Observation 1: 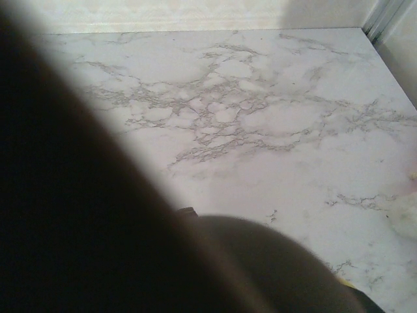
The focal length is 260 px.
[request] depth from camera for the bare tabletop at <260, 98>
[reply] 38.7 cm, roughly.
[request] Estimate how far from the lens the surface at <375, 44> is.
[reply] Roughly 49.5 cm from the viewpoint.
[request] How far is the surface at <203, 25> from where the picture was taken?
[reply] Close to 45.1 cm.
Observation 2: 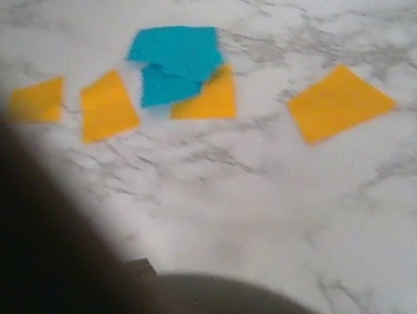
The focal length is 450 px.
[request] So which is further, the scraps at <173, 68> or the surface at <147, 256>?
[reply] The more distant is the scraps at <173, 68>.
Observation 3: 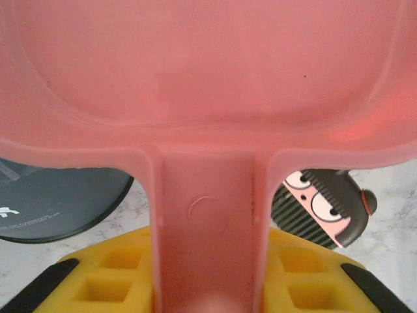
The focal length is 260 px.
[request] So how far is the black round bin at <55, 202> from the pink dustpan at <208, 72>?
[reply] 20.9 cm
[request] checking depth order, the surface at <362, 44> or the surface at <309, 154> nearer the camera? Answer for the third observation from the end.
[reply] It looks like the surface at <309, 154> is nearer.
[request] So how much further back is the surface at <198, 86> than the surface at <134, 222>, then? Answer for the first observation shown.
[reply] The surface at <198, 86> is farther by 19.9 cm.
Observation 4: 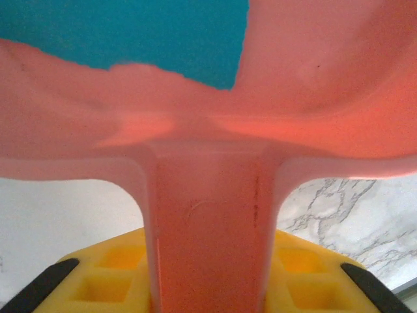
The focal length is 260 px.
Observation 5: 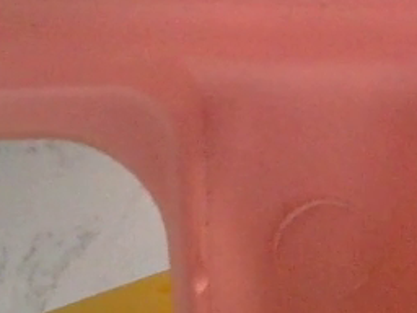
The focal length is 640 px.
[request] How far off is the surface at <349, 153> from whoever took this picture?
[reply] It's about 5.0 cm away.
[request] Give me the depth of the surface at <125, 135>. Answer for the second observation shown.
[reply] 35.6 cm.
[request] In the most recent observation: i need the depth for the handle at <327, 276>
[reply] Its depth is about 5.3 cm.
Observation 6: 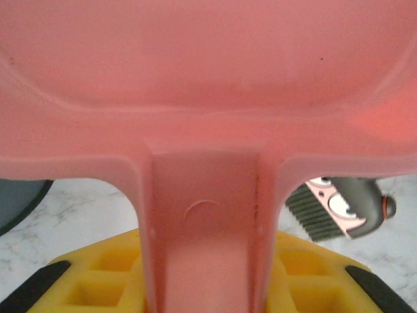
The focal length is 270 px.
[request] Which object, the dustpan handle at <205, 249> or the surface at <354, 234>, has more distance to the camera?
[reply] The surface at <354, 234> is the more distant one.
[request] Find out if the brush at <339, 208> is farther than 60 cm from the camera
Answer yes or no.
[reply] No.
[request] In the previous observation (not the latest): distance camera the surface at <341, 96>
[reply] It's about 4.9 cm away.
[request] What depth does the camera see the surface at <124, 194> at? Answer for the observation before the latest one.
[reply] The camera is 25.4 cm from the surface at <124, 194>.
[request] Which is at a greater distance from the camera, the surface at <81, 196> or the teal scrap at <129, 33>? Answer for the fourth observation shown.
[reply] The surface at <81, 196>.
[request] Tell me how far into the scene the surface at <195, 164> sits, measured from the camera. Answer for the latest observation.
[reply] Roughly 5.3 cm.
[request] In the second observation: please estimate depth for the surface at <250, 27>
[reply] The surface at <250, 27> sits about 37.2 cm away.
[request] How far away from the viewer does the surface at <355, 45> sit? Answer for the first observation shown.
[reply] It's 46.9 cm away.
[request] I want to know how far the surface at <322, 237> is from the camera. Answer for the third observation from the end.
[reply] The camera is 15.5 cm from the surface at <322, 237>.
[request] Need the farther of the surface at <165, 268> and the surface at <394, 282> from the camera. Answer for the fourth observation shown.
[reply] The surface at <394, 282>, by depth.
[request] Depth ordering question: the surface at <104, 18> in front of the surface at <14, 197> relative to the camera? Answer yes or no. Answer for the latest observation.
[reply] Yes.
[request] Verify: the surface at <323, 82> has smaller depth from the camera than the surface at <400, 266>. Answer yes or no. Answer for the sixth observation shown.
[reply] Yes.
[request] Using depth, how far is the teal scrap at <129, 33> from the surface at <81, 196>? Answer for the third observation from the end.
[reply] The distance is about 9.7 cm.
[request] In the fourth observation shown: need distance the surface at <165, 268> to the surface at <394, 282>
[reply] About 19.7 cm.
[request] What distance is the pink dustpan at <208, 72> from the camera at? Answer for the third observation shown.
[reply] It's about 8.8 cm away.
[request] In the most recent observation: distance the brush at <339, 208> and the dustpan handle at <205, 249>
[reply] approx 31.1 cm
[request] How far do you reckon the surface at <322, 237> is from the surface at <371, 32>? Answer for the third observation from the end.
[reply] 12.0 cm
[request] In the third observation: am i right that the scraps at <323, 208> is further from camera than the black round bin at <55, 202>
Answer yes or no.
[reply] Yes.
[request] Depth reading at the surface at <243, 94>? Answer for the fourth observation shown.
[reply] Looks like 8.2 cm.
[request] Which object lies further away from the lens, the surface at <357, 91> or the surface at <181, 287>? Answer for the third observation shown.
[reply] The surface at <357, 91>, it's more distant.
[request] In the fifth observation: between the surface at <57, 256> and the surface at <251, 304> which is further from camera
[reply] The surface at <57, 256> is further.
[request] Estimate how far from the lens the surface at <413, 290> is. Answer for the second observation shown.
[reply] The camera is 25.4 cm from the surface at <413, 290>.
